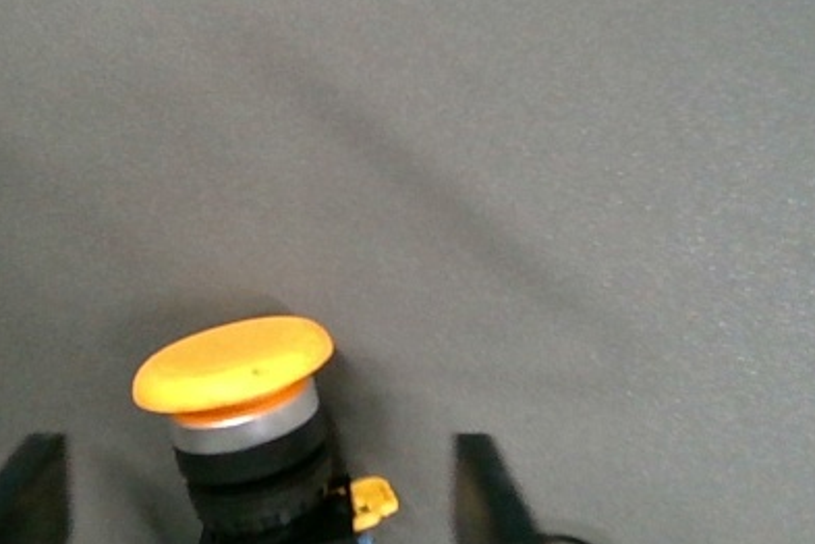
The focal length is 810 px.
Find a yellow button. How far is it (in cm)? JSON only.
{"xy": [245, 362], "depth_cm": 14.5}
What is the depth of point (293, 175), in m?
0.17
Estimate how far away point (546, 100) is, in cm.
17.1
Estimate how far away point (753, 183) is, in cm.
17.1
